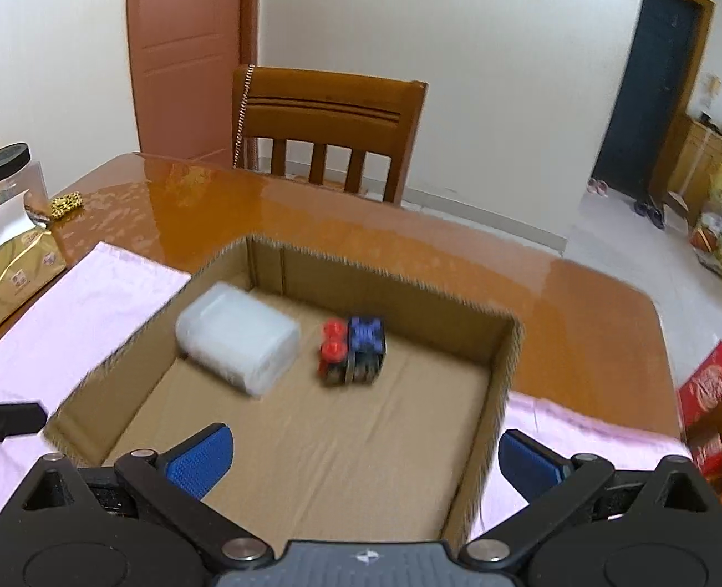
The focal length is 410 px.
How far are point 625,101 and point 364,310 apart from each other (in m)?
3.681

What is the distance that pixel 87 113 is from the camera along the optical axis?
3.565 feet

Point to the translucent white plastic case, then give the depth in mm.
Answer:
[240, 337], 289 mm

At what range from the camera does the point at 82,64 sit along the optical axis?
0.976 metres

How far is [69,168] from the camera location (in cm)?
110.6

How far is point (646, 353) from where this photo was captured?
39.2 cm

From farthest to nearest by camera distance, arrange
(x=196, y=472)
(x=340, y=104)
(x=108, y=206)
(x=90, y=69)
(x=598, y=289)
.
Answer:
(x=90, y=69) > (x=340, y=104) > (x=108, y=206) > (x=598, y=289) > (x=196, y=472)

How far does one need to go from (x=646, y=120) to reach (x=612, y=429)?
3701 millimetres

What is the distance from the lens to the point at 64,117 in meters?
1.004

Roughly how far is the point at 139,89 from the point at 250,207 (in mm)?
1272

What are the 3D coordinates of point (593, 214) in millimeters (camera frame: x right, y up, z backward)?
(1511, 547, -2366)

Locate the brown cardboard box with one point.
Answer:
(501, 375)

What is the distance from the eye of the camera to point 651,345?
402 millimetres

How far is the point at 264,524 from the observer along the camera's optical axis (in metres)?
0.226

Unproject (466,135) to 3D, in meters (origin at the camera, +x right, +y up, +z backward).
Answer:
(0.493, 0.760, -1.825)

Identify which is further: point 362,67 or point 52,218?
point 362,67

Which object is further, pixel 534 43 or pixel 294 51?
pixel 294 51

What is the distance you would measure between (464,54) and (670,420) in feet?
5.736

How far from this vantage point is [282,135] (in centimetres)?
78.0
